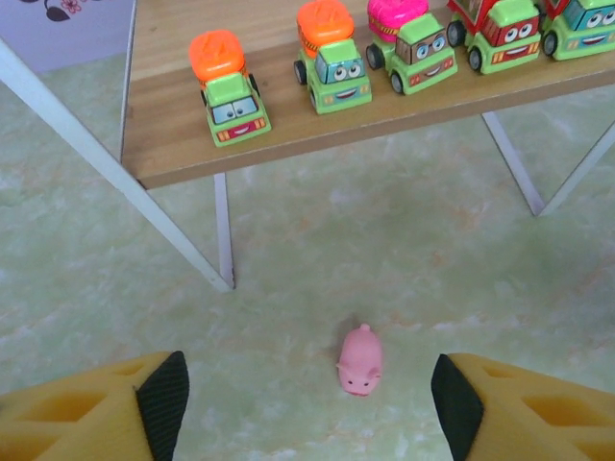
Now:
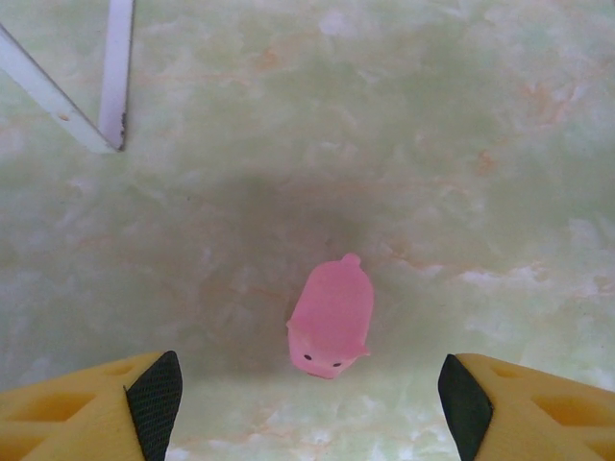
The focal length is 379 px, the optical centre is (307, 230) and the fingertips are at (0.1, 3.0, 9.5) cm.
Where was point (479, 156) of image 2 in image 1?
[433, 255]
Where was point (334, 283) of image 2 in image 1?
[358, 340]
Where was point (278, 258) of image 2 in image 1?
[327, 334]
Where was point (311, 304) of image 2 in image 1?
[348, 353]
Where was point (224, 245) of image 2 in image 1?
[296, 331]
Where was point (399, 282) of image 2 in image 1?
[397, 336]
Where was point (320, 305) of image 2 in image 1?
[352, 352]
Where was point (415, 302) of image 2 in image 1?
[409, 346]
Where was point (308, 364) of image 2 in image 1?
[351, 387]
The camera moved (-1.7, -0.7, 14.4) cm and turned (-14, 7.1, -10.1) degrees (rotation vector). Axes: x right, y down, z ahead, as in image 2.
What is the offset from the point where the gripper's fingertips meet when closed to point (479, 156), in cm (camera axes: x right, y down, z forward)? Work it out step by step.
In image 1: (433, 255)
Lens distortion: small
Without the rotation = (433, 255) rotated by (14, -7.1, 10.1) degrees = (385, 180)
Parallax in x = 385 - 479 = -94 px
Pixels from centre = 385 - 307 = 78 px
Depth = (focal length × move right - pixels from centre × move ahead) / parallax = (379 × (-1.7) - 78 × 14.4) / (-94) = (-644.3 - 1123.2) / (-94) = -1767.5 / (-94) = 18.8 cm
Right of the camera = (x - centre x) × depth / focal length = (479 - 307) × 18.8 / 379 = 8.5 cm
Down from the camera = (y - centre y) × depth / focal length = (156 - 230) × 18.8 / 379 = -3.7 cm
From the fingertips = (right, down, depth) - fingertips = (8.5, -3.7, 18.8) - (0.1, 3.0, 9.5) = (8.4, -6.7, 9.3) cm
If I closed now, would that point be between the fingertips? no
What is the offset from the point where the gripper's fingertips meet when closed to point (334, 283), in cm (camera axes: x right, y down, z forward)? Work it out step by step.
In image 1: (358, 340)
Lens distortion: small
Without the rotation = (358, 340) rotated by (14, -7.1, 10.1) degrees = (298, 247)
Parallax in x = 298 - 334 = -36 px
Pixels from centre = 298 - 307 = -9 px
Depth = (focal length × move right - pixels from centre × move ahead) / parallax = (379 × (-1.7) - (-9) × 14.4) / (-36) = (-644.3 - (-129.6)) / (-36) = -514.7 / (-36) = 14.3 cm
Right of the camera = (x - centre x) × depth / focal length = (334 - 307) × 14.3 / 379 = 1.0 cm
Down from the camera = (y - centre y) × depth / focal length = (283 - 230) × 14.3 / 379 = 2.0 cm
From the fingertips = (right, down, depth) - fingertips = (1.0, 2.0, 14.3) - (0.1, 3.0, 9.5) = (0.9, -1.0, 4.8) cm
If I closed now, would that point be between the fingertips? no
